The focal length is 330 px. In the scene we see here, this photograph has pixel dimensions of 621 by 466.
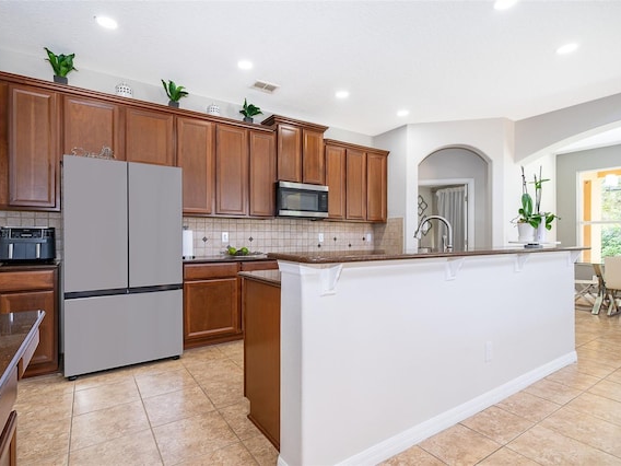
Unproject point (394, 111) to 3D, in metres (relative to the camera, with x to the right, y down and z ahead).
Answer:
(1.15, -1.69, 4.61)

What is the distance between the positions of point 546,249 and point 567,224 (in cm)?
566

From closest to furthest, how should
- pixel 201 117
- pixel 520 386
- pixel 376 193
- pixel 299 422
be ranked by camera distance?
pixel 299 422
pixel 520 386
pixel 201 117
pixel 376 193

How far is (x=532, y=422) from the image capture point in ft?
7.03

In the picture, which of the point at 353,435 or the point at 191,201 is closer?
the point at 353,435

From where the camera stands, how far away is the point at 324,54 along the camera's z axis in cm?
312

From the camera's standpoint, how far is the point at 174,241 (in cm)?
312

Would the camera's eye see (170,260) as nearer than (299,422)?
No

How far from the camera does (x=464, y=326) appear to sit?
2.21m

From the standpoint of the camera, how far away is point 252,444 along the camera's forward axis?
6.13 ft

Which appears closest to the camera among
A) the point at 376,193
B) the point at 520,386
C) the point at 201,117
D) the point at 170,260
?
the point at 520,386

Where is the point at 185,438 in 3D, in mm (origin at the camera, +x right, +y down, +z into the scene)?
(-741, 1207, 1916)

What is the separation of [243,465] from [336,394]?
64cm

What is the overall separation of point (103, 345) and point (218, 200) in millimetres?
1827

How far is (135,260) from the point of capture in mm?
2906

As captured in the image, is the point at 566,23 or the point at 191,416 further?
the point at 566,23

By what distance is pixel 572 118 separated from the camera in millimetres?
4652

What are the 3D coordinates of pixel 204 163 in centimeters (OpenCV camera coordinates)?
(-120, -79, 369)

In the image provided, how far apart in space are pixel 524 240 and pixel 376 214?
2419 mm

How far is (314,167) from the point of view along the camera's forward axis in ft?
14.9

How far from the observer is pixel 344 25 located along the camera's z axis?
271 centimetres

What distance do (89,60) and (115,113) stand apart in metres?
0.58

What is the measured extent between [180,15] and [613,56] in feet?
13.3
